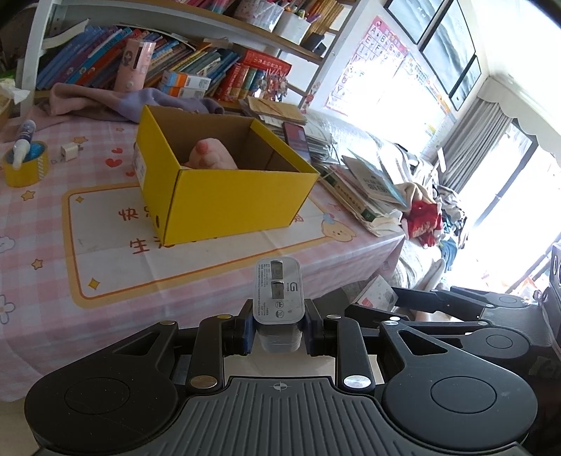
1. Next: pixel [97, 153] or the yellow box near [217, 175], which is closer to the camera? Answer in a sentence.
Between the yellow box near [217, 175] and pixel [97, 153], the nearer to the camera turns out to be the yellow box near [217, 175].
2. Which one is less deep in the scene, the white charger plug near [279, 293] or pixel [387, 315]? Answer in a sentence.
In this photo, of the white charger plug near [279, 293] and pixel [387, 315], the one closer to the camera is the white charger plug near [279, 293].
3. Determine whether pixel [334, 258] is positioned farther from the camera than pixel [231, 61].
No
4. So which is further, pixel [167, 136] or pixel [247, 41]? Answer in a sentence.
Comparing pixel [167, 136] with pixel [247, 41], the object at greater depth is pixel [247, 41].
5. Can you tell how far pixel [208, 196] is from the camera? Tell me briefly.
The picture puts pixel [208, 196] at a depth of 12.1 inches.
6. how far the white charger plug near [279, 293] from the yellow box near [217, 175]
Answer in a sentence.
The white charger plug near [279, 293] and the yellow box near [217, 175] are 8.0 inches apart.
